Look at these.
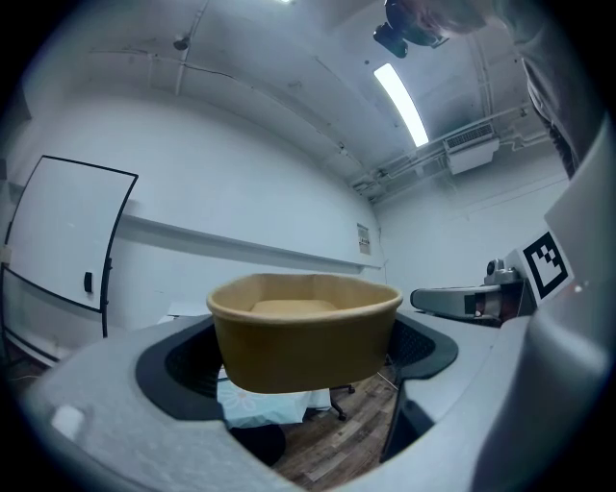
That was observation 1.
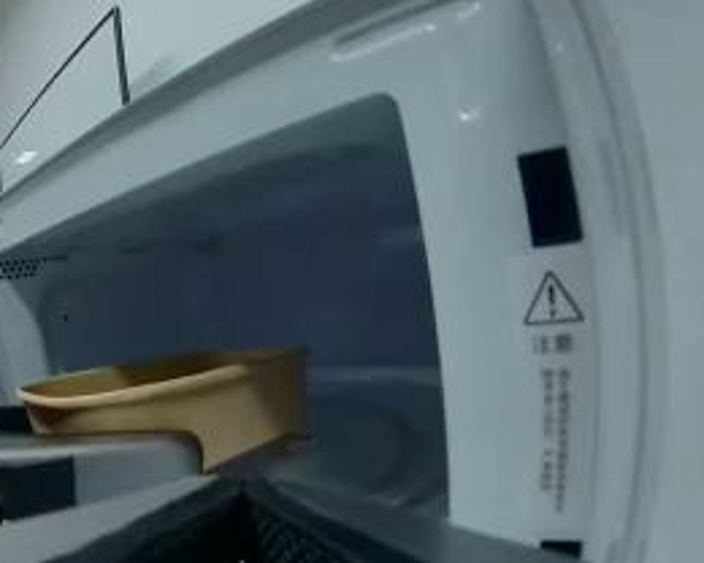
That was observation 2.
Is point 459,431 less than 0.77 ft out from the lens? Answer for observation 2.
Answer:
Yes
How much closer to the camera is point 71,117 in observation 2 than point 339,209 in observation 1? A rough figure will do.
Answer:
4 ft
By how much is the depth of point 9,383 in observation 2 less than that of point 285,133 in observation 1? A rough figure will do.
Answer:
5 ft
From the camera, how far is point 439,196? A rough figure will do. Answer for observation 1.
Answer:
About 7 ft
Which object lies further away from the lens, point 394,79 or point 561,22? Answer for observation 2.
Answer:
Point 394,79
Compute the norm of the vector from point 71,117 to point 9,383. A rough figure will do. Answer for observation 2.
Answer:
About 4 ft
